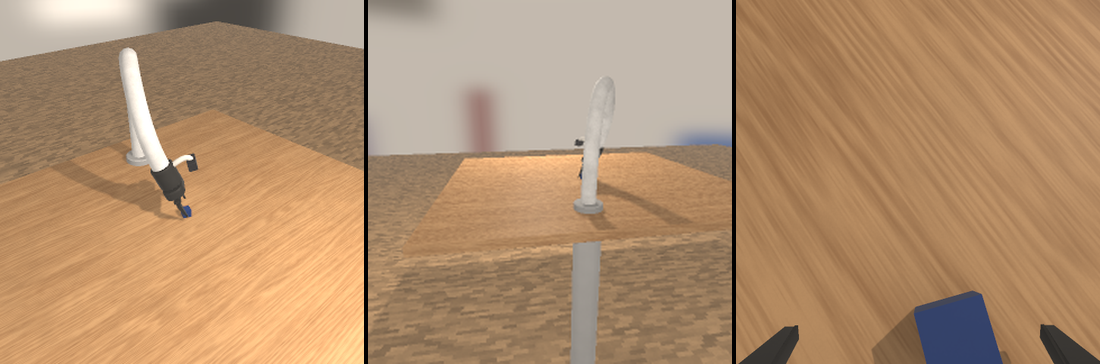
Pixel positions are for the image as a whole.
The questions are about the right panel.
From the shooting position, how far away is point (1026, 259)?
5.44 inches

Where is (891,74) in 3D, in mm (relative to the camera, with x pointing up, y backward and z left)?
(47, -158, 12)

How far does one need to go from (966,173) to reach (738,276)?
0.321ft

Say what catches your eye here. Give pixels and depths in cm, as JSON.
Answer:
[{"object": "block", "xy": [957, 331], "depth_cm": 11.2}]

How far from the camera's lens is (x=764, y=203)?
14.5 centimetres

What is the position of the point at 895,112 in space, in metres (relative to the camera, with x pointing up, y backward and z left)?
(0.030, -0.154, 0.010)

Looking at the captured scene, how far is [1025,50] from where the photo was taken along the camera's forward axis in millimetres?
160

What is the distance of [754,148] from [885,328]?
0.090 metres

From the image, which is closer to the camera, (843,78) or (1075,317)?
(1075,317)

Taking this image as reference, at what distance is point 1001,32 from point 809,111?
3.61 inches

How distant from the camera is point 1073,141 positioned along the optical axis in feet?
0.490

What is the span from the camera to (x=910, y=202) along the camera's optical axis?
144 millimetres

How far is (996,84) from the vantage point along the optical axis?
15.6cm

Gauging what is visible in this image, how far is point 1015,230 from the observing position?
0.462 feet

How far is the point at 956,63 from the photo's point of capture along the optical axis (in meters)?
0.159

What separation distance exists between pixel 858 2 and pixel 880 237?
10.9cm
